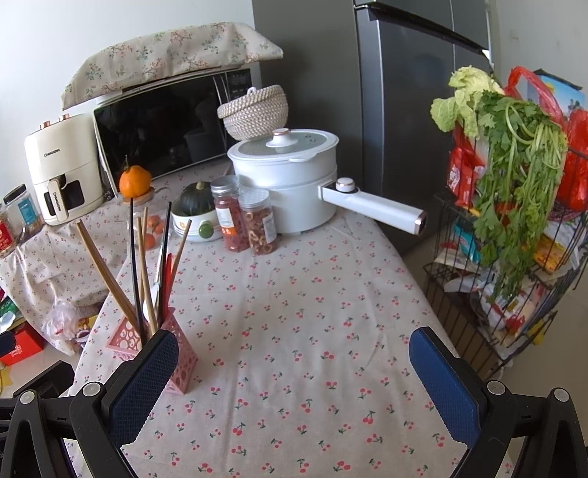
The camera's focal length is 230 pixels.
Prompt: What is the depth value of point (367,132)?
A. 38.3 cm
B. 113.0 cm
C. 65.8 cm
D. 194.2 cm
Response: C.

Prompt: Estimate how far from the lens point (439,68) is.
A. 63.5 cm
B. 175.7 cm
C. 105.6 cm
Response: A.

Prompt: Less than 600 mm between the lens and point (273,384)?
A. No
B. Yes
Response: B.

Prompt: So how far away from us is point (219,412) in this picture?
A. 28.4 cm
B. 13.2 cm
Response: A.

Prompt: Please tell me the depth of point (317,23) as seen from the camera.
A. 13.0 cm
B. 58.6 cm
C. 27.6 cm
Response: B.

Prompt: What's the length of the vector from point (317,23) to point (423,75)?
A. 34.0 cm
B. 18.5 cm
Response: A.

